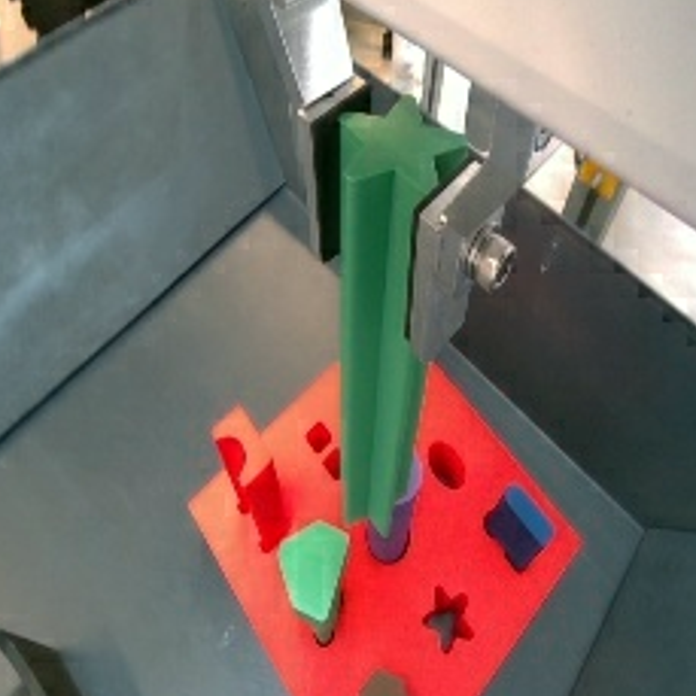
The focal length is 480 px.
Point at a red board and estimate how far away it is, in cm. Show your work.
Position in the image: (384, 609)
Opposite edges: (264, 648), (545, 497)
Apparent size = sqrt((545 - 264)^2 + (648 - 497)^2) = 319 px
Actual size: about 24.2 cm
Depth = focal length * actual size / apparent size = 480 * 24.2 / 319 = 36.4 cm
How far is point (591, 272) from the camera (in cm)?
38.3
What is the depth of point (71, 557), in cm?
41.8
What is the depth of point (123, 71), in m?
0.501
